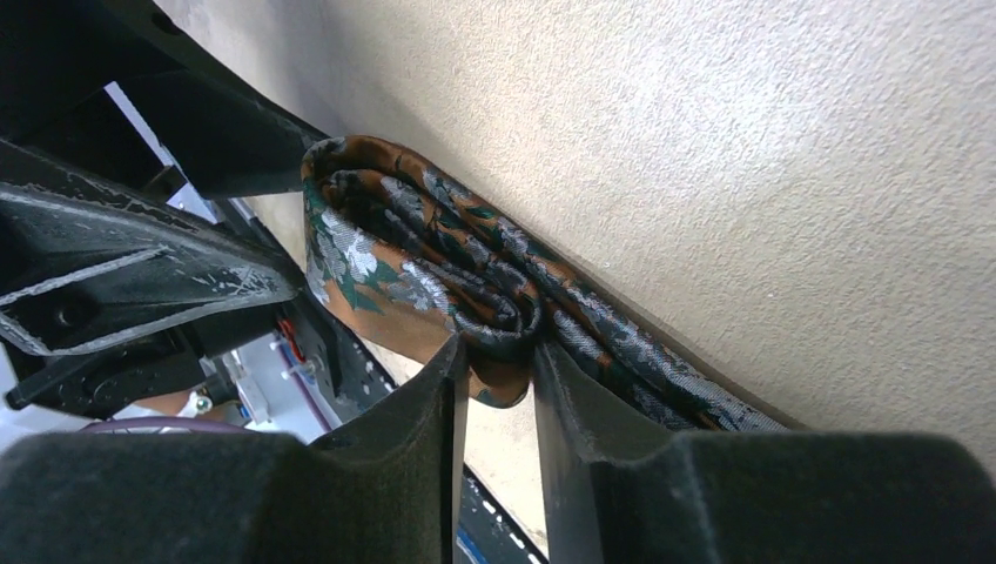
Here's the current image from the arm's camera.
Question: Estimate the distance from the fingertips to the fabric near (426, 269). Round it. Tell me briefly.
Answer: Something like 0.03 m.

